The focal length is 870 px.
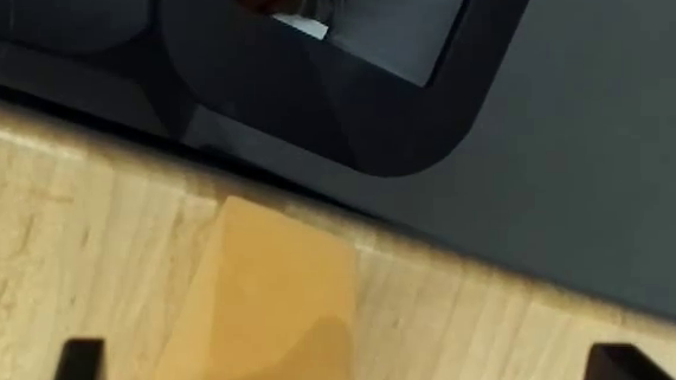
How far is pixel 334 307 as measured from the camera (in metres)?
0.21

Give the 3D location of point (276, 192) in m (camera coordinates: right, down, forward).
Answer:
(-0.016, 0.001, 0.230)

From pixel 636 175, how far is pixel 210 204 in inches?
50.71

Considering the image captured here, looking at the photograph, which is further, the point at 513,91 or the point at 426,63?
the point at 513,91

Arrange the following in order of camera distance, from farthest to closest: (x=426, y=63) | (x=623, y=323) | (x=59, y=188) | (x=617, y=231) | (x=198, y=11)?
1. (x=617, y=231)
2. (x=426, y=63)
3. (x=198, y=11)
4. (x=623, y=323)
5. (x=59, y=188)

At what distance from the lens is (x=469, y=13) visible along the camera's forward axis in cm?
74.4

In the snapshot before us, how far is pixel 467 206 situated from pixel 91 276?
115.1cm

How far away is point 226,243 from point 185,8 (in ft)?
1.56

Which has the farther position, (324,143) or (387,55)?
(387,55)

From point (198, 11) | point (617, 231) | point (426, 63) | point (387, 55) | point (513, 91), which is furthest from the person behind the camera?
point (617, 231)

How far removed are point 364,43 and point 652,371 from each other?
0.77 metres

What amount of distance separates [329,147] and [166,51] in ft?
0.50

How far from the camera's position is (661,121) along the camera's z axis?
141.4 centimetres

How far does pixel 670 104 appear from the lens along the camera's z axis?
141.5cm

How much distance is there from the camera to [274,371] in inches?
7.51

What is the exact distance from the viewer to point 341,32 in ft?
3.11

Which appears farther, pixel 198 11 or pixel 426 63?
pixel 426 63

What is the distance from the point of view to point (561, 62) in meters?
1.35

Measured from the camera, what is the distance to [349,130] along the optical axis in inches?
28.08

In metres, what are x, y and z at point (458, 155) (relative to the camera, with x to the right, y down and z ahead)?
(0.169, -0.047, 1.312)

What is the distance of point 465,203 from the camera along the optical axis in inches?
52.33

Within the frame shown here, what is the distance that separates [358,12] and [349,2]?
0.02 metres

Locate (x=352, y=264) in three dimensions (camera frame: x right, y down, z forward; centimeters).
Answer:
(0.3, 1.9, 22.2)
